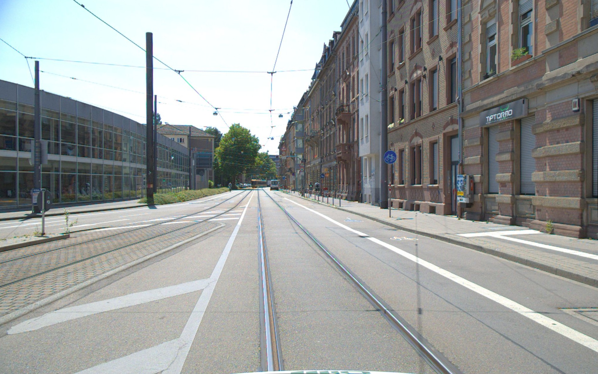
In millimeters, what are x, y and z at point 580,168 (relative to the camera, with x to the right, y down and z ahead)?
(7021, -386, 12758)

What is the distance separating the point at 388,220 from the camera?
20581 mm

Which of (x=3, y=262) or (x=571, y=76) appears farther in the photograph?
(x=571, y=76)

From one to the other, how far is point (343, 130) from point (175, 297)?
42071 millimetres

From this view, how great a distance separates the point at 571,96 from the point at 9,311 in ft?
43.2

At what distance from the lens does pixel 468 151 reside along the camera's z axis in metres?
20.0

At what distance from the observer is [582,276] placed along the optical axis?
27.2 feet

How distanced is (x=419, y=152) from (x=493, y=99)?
8863mm

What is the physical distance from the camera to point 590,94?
488 inches

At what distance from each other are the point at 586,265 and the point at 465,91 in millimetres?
12285

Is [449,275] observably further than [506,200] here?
No

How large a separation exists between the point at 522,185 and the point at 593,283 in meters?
8.89

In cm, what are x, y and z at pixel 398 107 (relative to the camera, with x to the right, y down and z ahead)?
(558, -431, 2960)

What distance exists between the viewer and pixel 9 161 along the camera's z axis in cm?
3115

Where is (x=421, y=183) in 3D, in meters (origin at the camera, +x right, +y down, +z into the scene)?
(5.97, -0.02, 25.59)

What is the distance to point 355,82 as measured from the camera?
4279 centimetres

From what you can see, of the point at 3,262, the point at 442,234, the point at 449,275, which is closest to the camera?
the point at 449,275

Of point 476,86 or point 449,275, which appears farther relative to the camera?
point 476,86

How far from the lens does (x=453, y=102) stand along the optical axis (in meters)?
21.1

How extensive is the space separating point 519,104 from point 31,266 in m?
13.9

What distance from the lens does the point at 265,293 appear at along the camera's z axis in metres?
7.08

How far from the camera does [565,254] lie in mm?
9936

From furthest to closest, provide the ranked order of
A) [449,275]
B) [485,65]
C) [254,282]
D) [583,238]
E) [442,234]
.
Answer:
[485,65] > [442,234] > [583,238] > [449,275] > [254,282]
